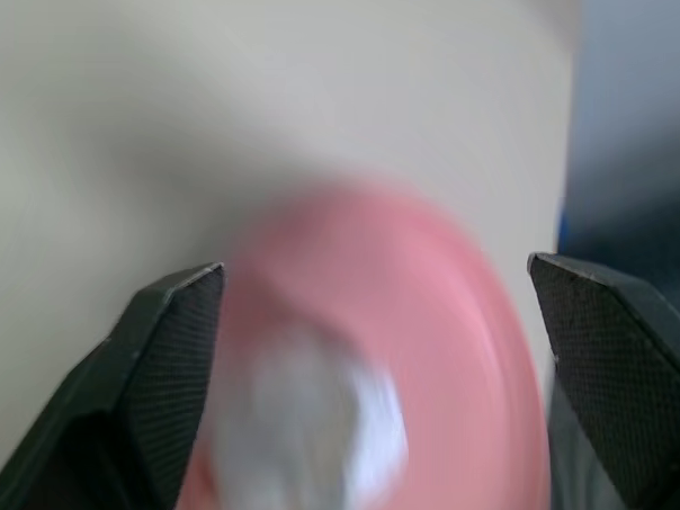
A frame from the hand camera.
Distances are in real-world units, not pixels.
- Please determine how far apart point (x=160, y=452) and point (x=176, y=288) are. Roughly is fine.
- 1 inch
- Point (x=644, y=488) is how far from the camera? Roughly is fine.
- 3 inches
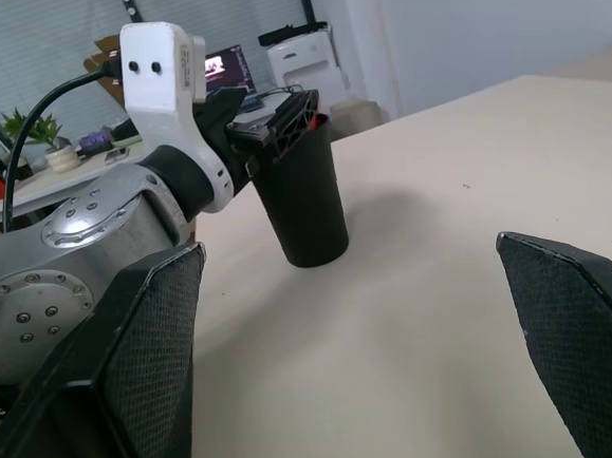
- Please determine how far apart point (x=102, y=305) and point (x=286, y=274) are. Roughly is fine.
- 12 inches
- Point (x=158, y=456) is how far from the camera? Roughly is fine.
- 3 inches
